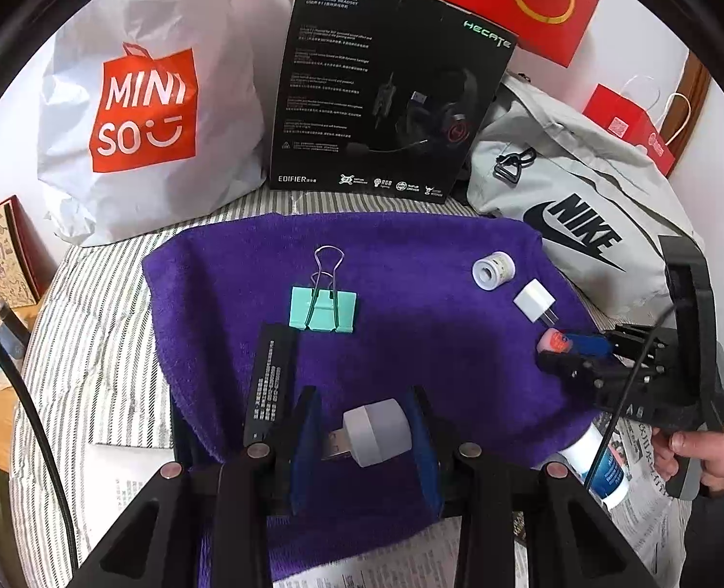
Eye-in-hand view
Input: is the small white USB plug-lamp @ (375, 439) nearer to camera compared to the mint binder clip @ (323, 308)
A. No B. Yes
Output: B.
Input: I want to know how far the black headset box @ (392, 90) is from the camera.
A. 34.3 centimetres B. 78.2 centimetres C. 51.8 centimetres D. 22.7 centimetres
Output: D.
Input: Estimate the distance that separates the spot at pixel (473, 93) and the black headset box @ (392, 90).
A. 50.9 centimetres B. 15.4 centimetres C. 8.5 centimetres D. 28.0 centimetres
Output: C.
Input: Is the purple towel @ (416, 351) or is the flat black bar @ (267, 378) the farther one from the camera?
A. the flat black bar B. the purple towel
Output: B.
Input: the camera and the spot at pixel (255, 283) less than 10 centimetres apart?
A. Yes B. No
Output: B.
